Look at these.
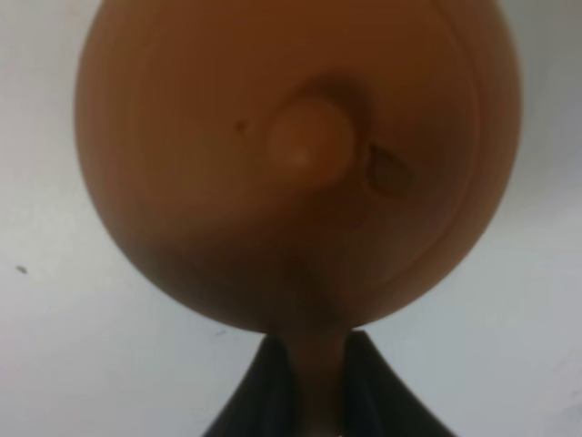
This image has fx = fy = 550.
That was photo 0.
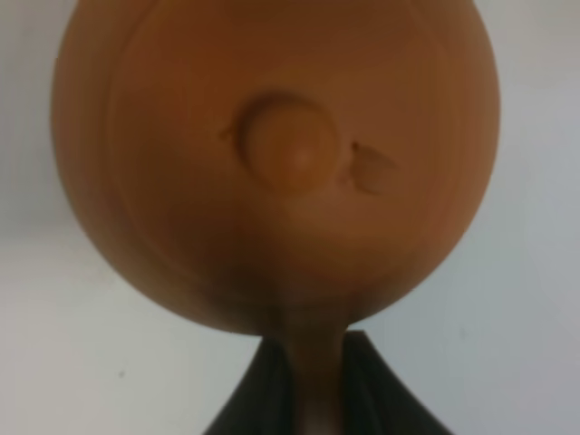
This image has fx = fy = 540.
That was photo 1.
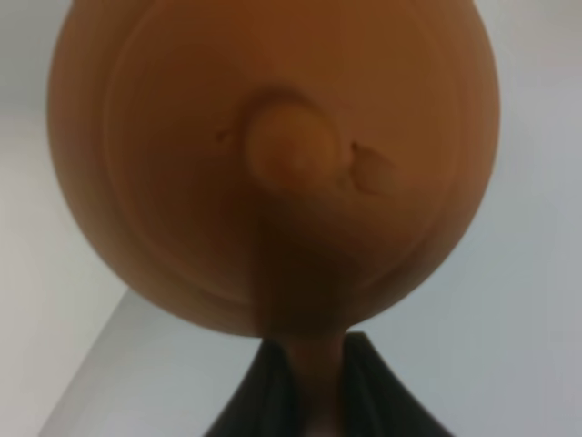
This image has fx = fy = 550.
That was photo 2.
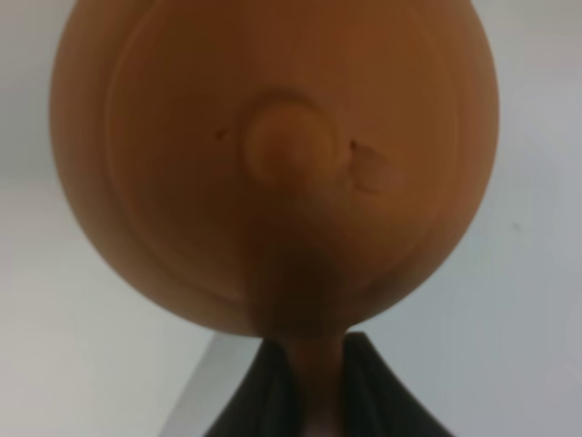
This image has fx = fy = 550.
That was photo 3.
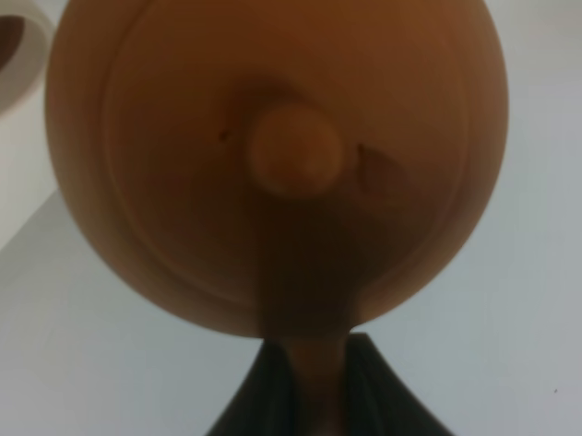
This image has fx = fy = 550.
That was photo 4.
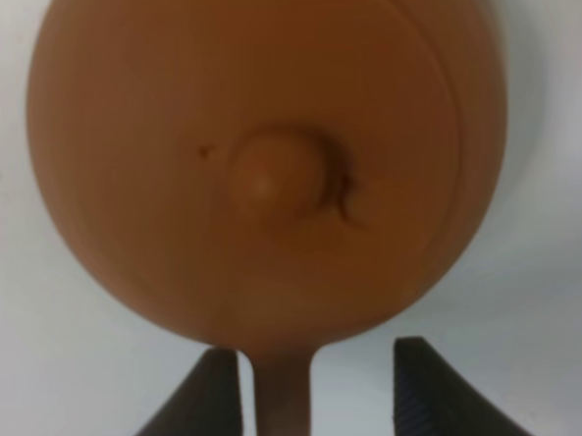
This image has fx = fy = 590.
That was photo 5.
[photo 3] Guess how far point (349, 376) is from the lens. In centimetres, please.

9.9

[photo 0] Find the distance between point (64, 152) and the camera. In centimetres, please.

15.8

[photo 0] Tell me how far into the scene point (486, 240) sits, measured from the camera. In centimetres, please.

16.6

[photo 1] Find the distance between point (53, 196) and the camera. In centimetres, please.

17.4

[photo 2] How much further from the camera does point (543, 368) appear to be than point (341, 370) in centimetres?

17.9

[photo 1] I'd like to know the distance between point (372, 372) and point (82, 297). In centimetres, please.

14.9

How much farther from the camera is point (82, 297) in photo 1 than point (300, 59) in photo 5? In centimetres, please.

10.5

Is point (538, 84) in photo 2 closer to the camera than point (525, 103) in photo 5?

No

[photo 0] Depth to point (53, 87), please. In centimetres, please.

15.2

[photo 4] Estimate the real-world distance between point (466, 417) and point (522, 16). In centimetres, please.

22.3

